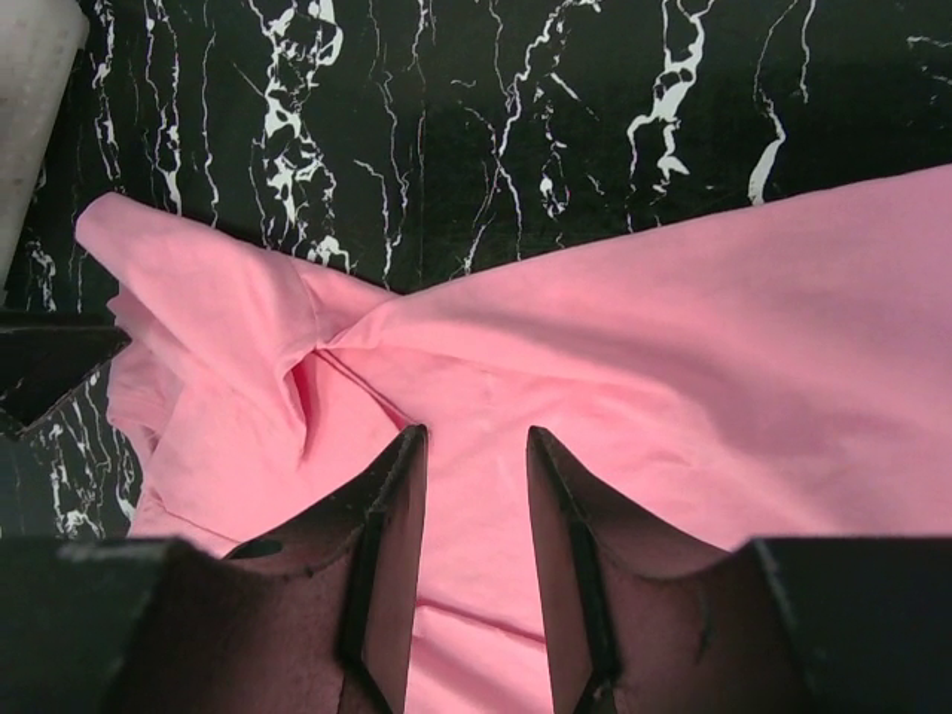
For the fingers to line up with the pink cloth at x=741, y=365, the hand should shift 4.5 inches to the right.
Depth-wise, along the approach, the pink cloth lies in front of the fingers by 3.1 inches.
